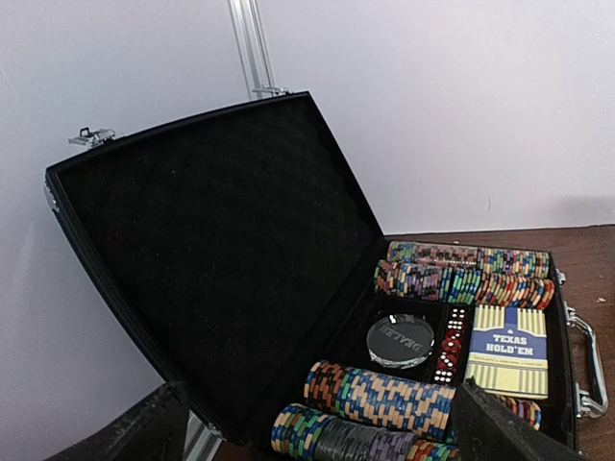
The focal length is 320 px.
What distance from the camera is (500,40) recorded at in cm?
32.3

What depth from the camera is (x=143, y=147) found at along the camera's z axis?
0.610 ft

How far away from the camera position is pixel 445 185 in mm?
442

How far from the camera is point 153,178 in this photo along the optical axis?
19.0 centimetres

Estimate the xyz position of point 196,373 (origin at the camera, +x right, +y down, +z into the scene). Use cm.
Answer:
(-7.6, 8.4, 18.2)

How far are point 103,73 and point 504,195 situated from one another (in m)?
0.503

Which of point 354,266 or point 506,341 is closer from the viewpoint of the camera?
point 506,341

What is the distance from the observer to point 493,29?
1.045ft

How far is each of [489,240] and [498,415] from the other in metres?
0.396

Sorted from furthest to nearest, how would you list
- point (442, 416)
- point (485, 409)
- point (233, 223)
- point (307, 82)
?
point (307, 82)
point (233, 223)
point (442, 416)
point (485, 409)

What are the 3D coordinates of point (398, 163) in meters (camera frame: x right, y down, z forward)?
(0.117, -0.110, 0.447)

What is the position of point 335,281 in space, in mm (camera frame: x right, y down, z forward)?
(19, 41, 315)

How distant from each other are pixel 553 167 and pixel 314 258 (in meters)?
0.374

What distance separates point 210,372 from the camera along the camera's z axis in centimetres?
19.1

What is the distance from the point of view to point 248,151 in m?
0.263

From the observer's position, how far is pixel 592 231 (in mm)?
363

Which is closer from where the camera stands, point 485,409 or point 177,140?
point 485,409

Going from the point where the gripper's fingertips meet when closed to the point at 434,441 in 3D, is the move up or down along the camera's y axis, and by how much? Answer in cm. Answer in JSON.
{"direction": "down", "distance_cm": 7.3}

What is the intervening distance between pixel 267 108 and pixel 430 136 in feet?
0.792

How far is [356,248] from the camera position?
14.15 inches

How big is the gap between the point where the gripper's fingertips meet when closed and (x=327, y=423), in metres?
0.106

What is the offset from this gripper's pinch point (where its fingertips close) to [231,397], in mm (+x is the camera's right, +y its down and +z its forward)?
(-59, 54, 102)

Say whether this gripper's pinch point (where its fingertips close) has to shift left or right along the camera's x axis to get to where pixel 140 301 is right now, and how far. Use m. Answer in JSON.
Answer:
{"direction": "left", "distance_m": 0.104}

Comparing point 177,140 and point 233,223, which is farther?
point 233,223

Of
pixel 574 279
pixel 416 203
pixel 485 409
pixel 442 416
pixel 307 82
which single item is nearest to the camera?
pixel 485 409

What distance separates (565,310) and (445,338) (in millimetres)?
116

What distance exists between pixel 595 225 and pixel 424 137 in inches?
12.32
